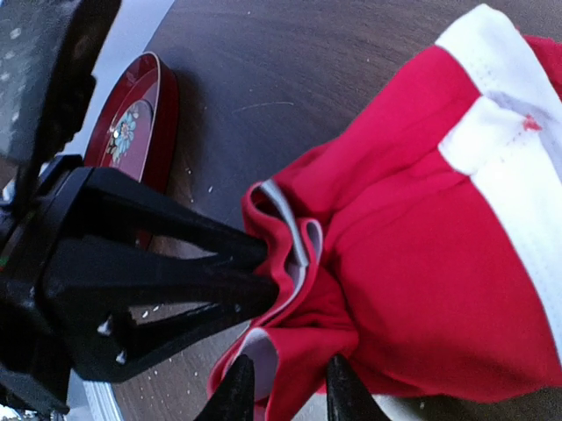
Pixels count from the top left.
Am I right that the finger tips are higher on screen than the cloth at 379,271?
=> no
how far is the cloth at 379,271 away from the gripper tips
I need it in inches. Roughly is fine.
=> 2
